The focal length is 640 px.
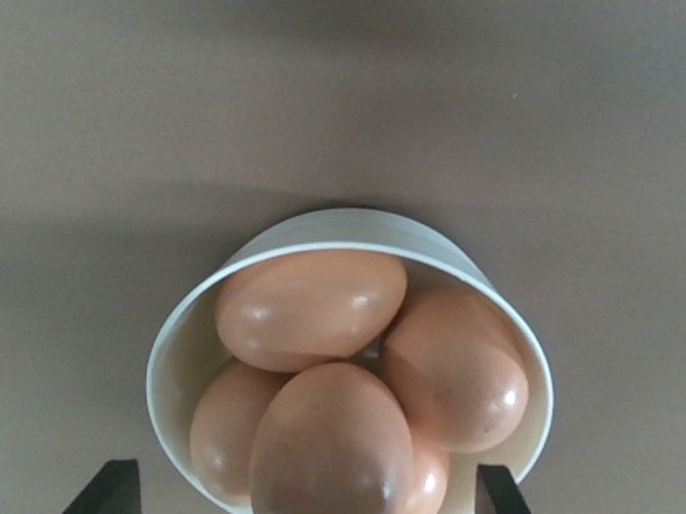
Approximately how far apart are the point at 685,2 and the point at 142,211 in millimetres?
171

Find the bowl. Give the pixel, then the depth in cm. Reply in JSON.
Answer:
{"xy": [353, 228], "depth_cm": 17.9}

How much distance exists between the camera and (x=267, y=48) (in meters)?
0.180

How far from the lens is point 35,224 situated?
21.3cm

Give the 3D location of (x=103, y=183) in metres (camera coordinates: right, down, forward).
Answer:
(-0.076, -0.023, 0.204)

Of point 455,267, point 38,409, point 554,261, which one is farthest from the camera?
point 38,409

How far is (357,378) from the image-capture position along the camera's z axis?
0.177 meters

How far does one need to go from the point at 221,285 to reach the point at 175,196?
0.039 metres

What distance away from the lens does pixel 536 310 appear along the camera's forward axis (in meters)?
0.220

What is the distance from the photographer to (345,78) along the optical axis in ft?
0.601

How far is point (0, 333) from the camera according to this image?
0.238 metres

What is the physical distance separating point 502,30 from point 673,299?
111 millimetres

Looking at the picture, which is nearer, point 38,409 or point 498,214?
point 498,214

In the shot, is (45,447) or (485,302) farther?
(45,447)

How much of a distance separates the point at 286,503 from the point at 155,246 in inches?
3.78

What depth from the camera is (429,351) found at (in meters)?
0.182

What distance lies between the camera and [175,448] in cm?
20.2

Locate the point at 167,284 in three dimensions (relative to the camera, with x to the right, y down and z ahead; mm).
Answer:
(-61, 9, 222)
